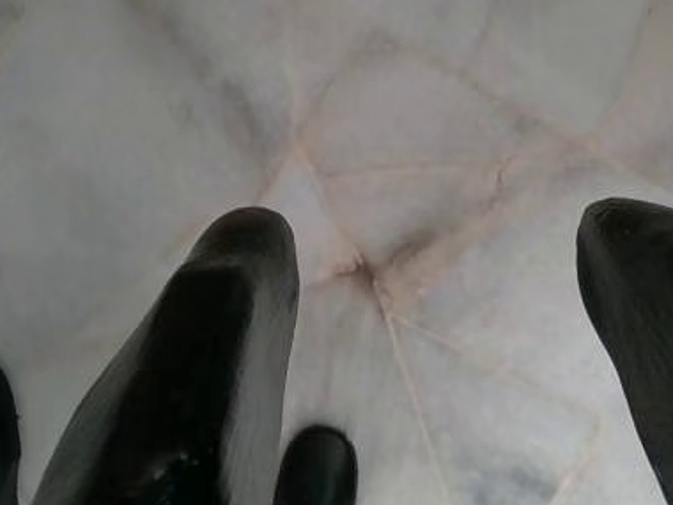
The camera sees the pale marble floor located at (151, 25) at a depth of 70 cm.
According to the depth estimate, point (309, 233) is 68 cm from the camera.
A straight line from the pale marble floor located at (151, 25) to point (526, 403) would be 51 cm long.
